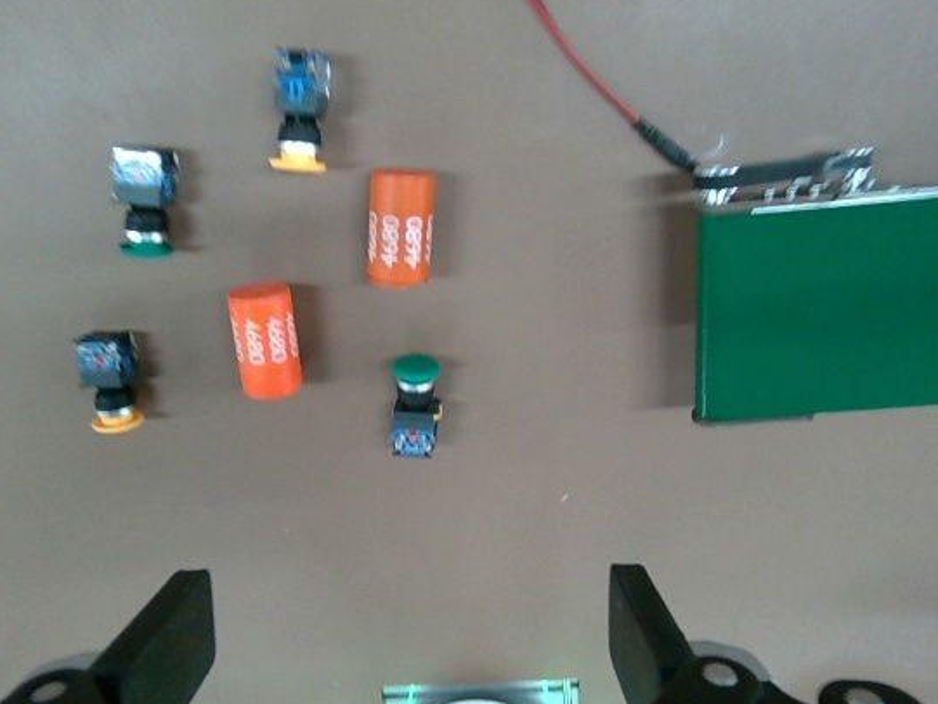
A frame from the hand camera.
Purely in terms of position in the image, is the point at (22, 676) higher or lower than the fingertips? Lower.
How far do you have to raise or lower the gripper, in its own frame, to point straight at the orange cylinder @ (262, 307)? Up: 1.9 inches.
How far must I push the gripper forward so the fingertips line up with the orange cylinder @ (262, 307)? 13.0 inches.
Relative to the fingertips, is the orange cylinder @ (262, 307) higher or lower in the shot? Higher.
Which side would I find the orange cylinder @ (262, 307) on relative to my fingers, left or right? Left.
